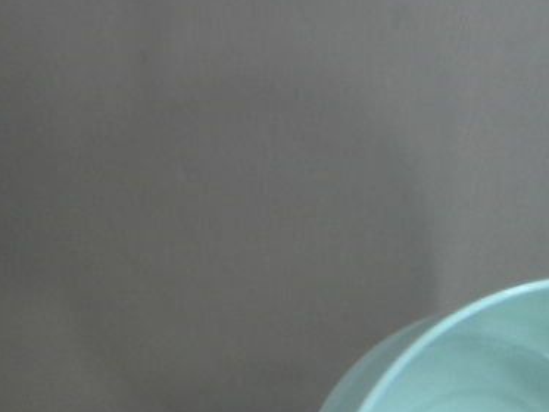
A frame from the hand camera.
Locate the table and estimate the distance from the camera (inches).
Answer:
(x=68, y=111), 8.2 inches
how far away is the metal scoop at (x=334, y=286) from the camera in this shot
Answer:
No metal scoop in view.
